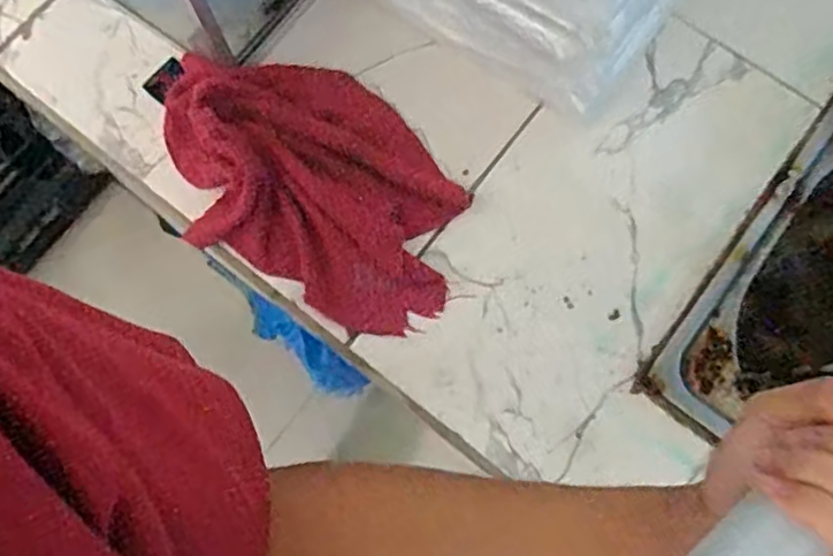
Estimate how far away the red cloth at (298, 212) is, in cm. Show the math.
Opposite edges: (162, 125), (447, 292)
Physical size ~ 26.2 cm
Apparent size = sqrt((447 - 162)**2 + (292 - 125)**2) = 330 px
Focal length ~ 700 px
Distance = focal length * physical size / apparent size = 700 * 26.2 / 330 = 55.6 cm
